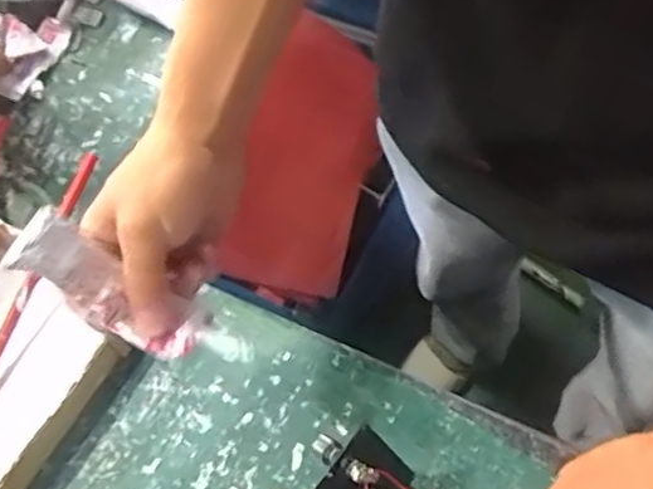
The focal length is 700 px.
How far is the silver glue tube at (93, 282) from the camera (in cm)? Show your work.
Edge pixels: (20, 231), (193, 345)
True span ≈ 11.2 cm
Apparent span = √((193 − 20)² + (345 − 231)²) = 207 px
Depth = focal length × true span / apparent span = 700 × 11.2 / 207 = 37.9 cm
